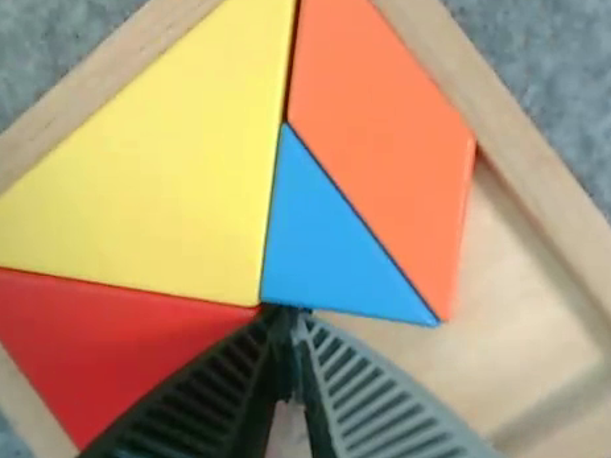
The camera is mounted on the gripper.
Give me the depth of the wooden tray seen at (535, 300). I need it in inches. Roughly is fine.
About 5 in from the camera.
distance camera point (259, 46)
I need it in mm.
Maybe 114 mm.
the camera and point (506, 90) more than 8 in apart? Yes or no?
No.
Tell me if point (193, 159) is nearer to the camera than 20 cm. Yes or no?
Yes.
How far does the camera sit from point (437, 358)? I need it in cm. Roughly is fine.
The depth is 12 cm.
